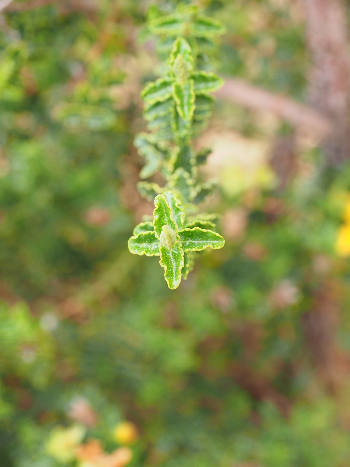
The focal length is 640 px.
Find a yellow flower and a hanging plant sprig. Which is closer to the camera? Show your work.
Yellow flower: pixel (65, 442), depth ≈ 23.5 cm
Hanging plant sprig: pixel (177, 150), depth ≈ 17.2 cm
Depths: 17.2 < 23.5
Closer to the camera: hanging plant sprig
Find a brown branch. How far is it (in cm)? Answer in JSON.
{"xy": [276, 106], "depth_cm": 27.9}
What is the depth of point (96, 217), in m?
0.285
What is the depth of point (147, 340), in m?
0.291
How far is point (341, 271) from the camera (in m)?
0.303
